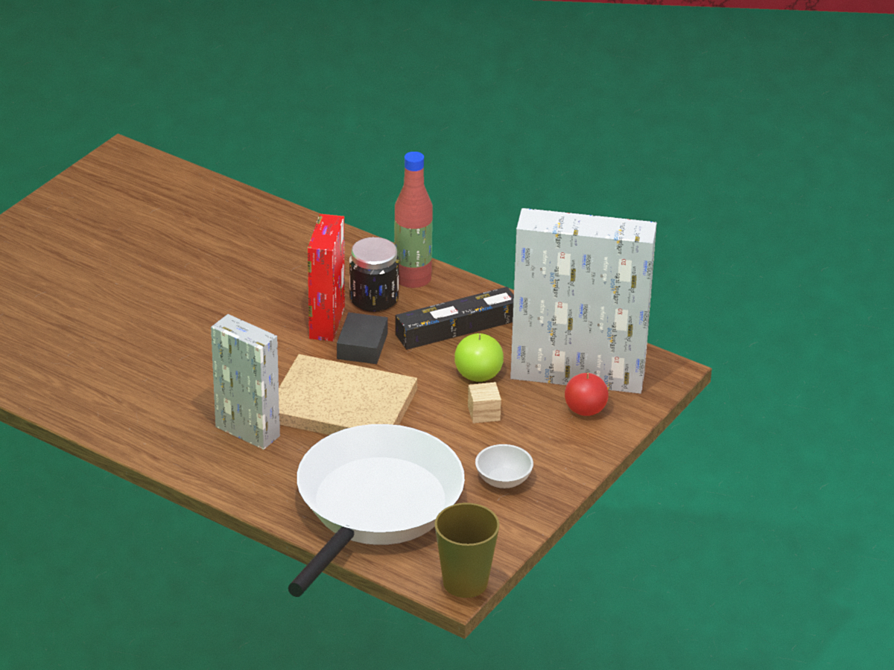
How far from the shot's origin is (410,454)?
376.1 centimetres

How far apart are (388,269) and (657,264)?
66.10 inches

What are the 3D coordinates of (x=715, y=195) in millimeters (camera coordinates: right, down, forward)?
(611, -318, 5830)

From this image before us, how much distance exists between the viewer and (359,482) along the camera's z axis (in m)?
3.723

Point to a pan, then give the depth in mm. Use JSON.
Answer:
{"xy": [375, 488], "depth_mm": 3713}

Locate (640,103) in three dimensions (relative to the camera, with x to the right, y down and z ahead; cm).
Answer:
(46.4, -55.6, 614.4)

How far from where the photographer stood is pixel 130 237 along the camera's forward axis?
166.15 inches

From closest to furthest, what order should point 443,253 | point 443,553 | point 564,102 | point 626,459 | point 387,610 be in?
point 443,553 < point 626,459 < point 387,610 < point 443,253 < point 564,102

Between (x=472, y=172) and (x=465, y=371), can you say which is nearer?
(x=465, y=371)

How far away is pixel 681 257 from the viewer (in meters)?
5.629

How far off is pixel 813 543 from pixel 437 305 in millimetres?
1202

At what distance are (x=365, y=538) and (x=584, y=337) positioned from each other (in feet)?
1.641

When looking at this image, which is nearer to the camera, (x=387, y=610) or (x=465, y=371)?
(x=465, y=371)

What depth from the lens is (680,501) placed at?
497.0 cm

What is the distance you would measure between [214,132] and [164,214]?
1.755 metres

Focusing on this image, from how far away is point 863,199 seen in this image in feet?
19.121

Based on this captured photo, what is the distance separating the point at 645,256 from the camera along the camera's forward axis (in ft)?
12.325

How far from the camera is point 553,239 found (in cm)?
376.5
